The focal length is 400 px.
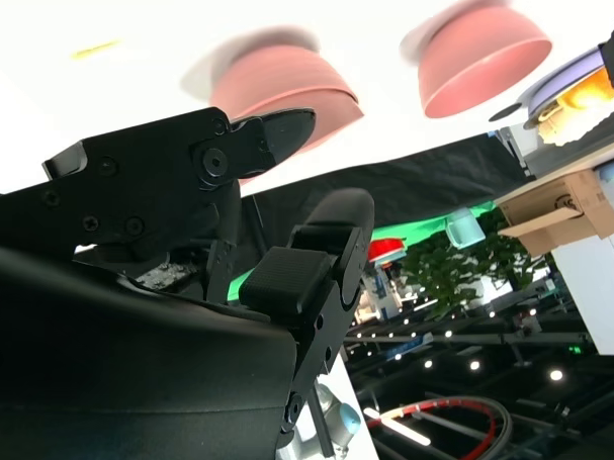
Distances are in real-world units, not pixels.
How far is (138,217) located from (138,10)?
7.64 inches

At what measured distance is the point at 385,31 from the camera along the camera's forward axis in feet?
1.11

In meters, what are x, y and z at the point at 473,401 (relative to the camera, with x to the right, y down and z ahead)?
(1.969, 2.031, 4.669)

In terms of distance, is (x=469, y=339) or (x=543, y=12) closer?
(x=543, y=12)

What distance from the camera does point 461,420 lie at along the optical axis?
4.74 m

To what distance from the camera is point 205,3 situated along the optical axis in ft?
0.78

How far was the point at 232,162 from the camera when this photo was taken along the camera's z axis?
100mm

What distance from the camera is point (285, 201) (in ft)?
2.89

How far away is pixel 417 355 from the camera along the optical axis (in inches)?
239.94

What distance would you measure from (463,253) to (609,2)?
3211 mm

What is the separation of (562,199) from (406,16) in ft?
5.75

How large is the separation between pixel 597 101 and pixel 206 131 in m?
0.68

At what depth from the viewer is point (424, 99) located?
364mm

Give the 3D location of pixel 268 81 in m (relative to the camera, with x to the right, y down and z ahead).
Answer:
(-0.027, -0.104, 0.278)

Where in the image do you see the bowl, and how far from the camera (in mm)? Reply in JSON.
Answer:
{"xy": [484, 47], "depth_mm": 316}

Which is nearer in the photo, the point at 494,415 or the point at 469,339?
the point at 494,415

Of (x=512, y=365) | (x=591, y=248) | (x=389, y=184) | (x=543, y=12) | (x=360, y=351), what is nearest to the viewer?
(x=543, y=12)

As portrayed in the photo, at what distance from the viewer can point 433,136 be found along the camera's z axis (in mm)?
677
